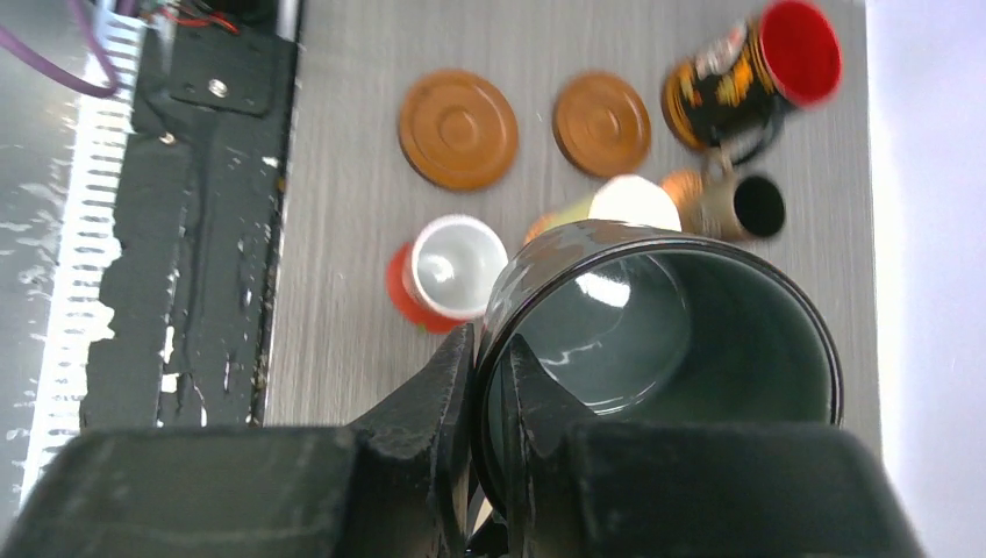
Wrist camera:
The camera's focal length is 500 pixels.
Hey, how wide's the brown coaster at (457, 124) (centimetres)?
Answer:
10.7 centimetres
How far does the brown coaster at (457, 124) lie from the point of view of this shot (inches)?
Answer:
17.5 inches
